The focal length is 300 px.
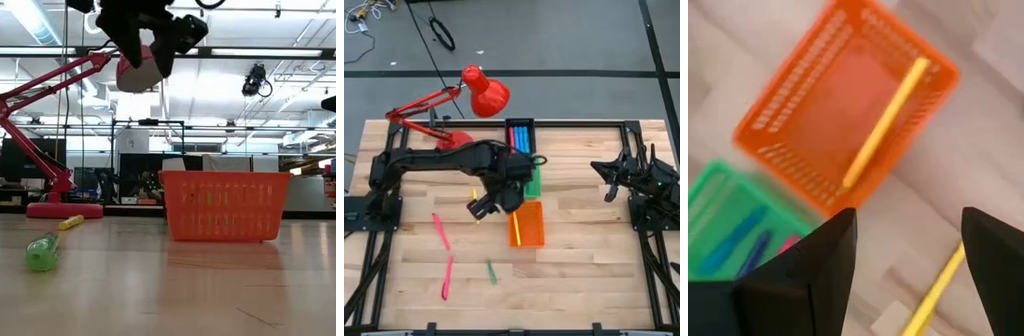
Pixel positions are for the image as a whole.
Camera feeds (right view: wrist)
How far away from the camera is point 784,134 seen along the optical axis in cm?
29.9

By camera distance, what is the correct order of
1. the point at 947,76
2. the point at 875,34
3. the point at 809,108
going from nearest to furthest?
the point at 947,76, the point at 875,34, the point at 809,108

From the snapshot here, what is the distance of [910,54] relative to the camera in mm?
252

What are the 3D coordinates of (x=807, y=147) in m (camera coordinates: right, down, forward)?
(-0.046, -0.019, 0.298)

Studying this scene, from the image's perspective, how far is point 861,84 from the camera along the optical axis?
0.29 metres

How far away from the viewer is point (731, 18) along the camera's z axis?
0.990 ft

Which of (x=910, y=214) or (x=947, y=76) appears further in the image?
(x=910, y=214)

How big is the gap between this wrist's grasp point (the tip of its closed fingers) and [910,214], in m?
0.19

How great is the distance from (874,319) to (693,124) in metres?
0.27

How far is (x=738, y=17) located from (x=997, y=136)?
0.896ft

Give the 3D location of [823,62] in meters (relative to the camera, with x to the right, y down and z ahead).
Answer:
(-0.028, -0.096, 0.278)

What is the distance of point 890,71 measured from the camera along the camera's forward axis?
0.29m

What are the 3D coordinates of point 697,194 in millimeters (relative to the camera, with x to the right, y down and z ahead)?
(-128, 22, 258)

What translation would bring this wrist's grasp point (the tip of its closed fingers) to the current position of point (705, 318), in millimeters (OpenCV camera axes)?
(-38, -2, -70)

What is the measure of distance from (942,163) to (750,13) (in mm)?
233

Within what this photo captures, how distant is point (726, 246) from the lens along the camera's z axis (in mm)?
313

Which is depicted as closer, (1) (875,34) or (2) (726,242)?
(1) (875,34)

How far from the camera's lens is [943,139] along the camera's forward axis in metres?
0.28

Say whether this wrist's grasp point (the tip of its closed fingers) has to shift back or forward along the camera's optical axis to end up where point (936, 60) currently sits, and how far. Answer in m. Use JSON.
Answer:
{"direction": "forward", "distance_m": 0.120}

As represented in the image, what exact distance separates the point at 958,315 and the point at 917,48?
26.1cm

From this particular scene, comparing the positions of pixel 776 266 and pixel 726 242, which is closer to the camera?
pixel 776 266

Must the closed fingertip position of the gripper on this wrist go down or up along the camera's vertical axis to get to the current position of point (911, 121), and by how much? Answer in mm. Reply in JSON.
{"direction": "up", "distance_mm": 60}

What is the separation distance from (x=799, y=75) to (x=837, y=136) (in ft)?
0.22

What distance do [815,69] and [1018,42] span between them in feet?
0.63

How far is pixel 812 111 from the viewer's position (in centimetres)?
29.6

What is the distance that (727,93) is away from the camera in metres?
0.31

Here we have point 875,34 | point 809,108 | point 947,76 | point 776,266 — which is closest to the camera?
point 776,266
